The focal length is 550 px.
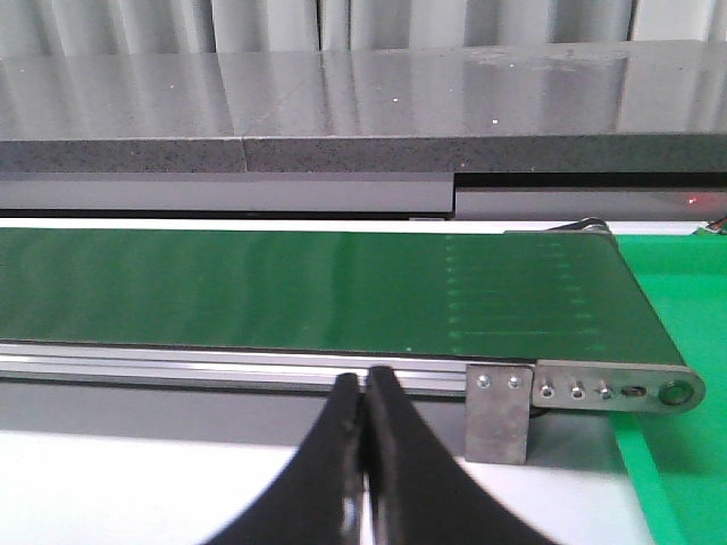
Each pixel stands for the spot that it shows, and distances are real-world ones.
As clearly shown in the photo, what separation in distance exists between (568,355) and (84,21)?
3.559 ft

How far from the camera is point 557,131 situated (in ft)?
1.706

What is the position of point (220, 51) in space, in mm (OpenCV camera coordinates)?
(-267, -381, 1019)

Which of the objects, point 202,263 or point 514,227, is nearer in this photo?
point 202,263

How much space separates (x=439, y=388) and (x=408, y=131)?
0.315 m

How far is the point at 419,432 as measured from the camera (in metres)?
0.087

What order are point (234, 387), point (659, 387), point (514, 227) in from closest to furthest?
point (659, 387)
point (234, 387)
point (514, 227)

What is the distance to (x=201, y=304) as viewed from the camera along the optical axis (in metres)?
0.345

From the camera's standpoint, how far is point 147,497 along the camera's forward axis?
0.305 meters

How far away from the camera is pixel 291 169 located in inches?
22.03

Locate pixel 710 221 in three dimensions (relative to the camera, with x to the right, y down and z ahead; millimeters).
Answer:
(324, -37, 530)

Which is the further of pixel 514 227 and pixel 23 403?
pixel 514 227

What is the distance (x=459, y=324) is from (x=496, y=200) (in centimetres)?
27.4

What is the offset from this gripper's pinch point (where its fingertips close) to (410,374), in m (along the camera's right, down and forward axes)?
(0.022, 0.028, 0.177)

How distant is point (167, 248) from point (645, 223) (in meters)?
0.435

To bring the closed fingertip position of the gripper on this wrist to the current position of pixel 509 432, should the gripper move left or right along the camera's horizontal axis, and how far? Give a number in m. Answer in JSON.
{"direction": "right", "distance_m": 0.074}

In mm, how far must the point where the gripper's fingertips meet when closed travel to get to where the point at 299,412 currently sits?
250

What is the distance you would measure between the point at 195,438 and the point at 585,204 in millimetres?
411

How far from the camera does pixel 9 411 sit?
370 millimetres

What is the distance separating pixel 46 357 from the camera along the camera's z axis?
328 millimetres

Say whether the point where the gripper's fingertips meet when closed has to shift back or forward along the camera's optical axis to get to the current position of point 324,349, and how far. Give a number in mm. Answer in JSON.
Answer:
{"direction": "forward", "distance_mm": 182}

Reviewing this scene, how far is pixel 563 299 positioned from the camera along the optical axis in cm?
32.5

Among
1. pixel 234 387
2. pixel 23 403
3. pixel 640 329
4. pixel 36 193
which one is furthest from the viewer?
pixel 36 193

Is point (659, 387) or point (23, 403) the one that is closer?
point (659, 387)

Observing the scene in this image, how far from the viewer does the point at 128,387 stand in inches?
15.04

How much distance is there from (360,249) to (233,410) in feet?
0.450

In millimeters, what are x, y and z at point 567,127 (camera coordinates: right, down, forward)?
(187, -125, 526)
